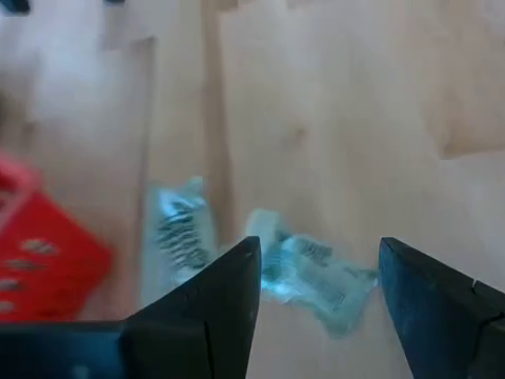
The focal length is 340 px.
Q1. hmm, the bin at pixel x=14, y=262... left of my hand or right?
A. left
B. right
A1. A.

